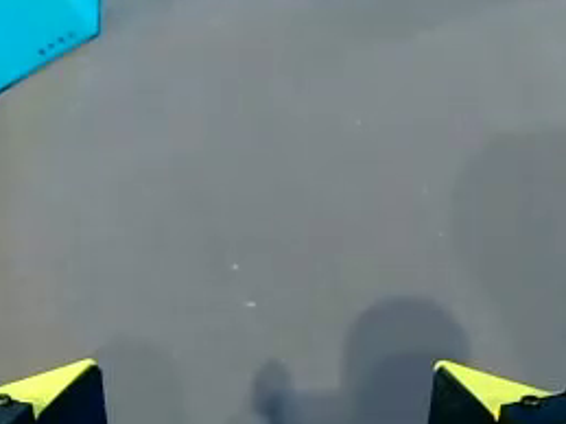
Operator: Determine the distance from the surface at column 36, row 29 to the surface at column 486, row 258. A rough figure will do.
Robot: ~46 cm.
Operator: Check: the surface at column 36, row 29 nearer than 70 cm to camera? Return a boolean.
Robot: True
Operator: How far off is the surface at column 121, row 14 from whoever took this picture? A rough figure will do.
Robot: ~44 cm.
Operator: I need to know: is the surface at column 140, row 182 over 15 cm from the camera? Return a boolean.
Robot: True
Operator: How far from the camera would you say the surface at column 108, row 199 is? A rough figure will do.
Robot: ~35 cm.
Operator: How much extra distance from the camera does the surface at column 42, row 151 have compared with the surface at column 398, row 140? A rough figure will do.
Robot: ~9 cm.
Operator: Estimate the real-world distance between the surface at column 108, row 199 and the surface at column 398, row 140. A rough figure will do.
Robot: ~23 cm.
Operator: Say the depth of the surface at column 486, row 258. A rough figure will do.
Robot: ~26 cm.
